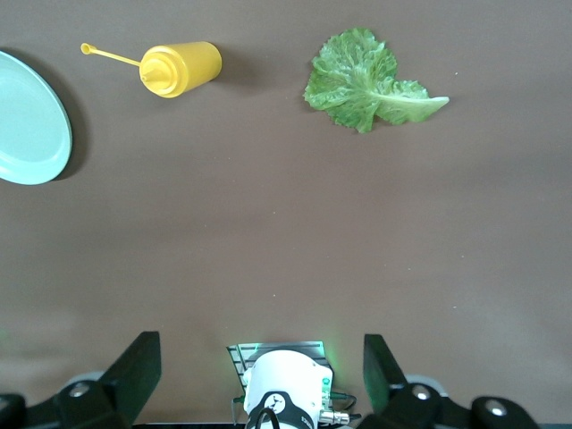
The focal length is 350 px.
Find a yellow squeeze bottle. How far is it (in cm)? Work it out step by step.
Pixel: (172, 69)
Endpoints: (151, 47), (152, 91)
Apparent size = sqrt((152 - 151)^2 + (91 - 47)^2) = 44 px
True size: about 4.1 cm
Distance = focal length * true size / apparent size = 350 * 4.1 / 44 = 32.6 cm
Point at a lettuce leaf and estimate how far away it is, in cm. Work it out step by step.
Pixel: (352, 85)
Endpoints: (320, 50), (403, 122)
Apparent size = sqrt((403 - 320)^2 + (122 - 50)^2) = 110 px
True size: about 14.0 cm
Distance = focal length * true size / apparent size = 350 * 14.0 / 110 = 44.5 cm
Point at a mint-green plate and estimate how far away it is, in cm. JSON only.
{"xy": [34, 122], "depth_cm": 51.7}
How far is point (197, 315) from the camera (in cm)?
68.2
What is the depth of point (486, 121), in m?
0.455
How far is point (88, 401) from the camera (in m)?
0.100
